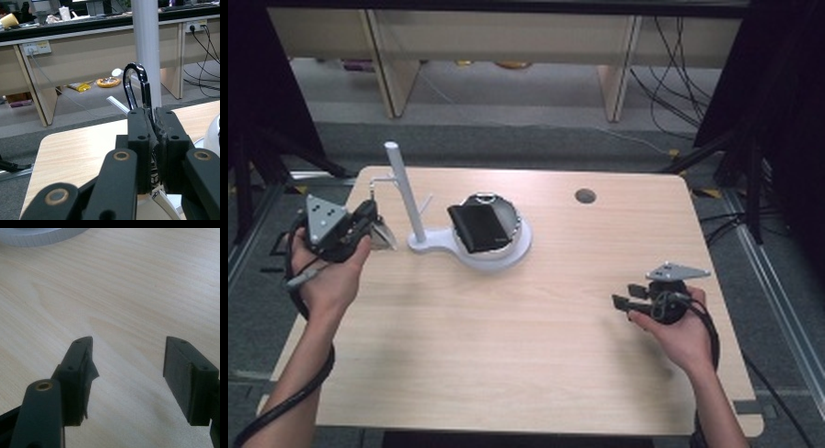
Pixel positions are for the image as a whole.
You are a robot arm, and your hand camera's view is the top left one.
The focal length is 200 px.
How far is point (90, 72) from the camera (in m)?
1.579
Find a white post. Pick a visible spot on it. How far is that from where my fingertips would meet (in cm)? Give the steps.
Where the fingertips would meet: at (150, 123), depth ~ 11.4 cm
White post: at (147, 45), depth ~ 16.0 cm
Ahead = object depth - fingertip depth = 16.0 - 11.4 = 4.6 cm
Right of the fingertips ~ 0.1 cm
Down from the fingertips ~ -5.9 cm
Straight-line distance = sqrt(ahead**2 + right**2 + down**2) = sqrt(4.6**2 + 0.1**2 + (-5.9)**2) = 7.5 cm
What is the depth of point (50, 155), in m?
0.393
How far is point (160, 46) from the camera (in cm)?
161.0
